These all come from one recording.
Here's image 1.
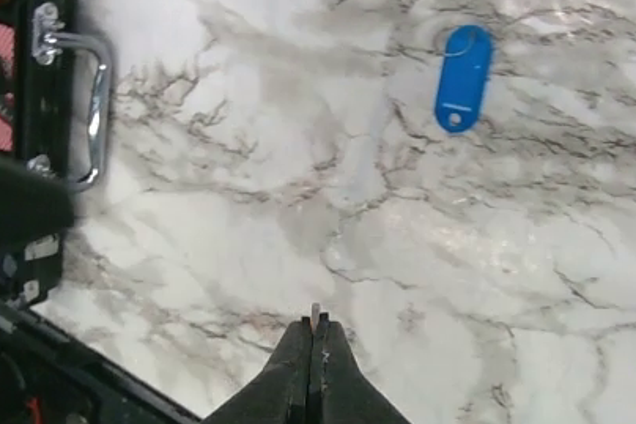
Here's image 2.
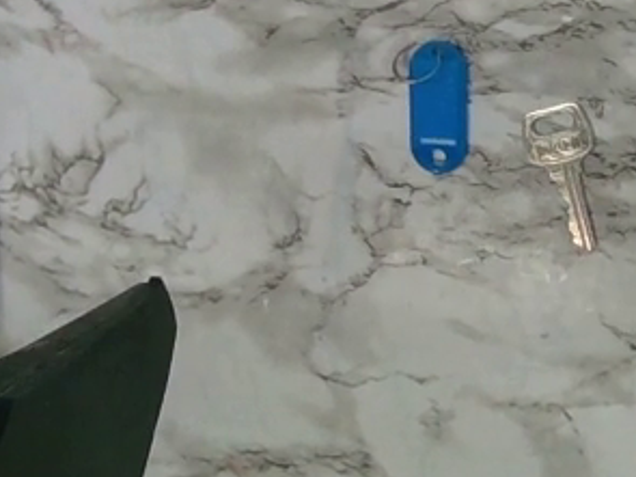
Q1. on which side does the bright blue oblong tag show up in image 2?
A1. right

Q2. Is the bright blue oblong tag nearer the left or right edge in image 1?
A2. right

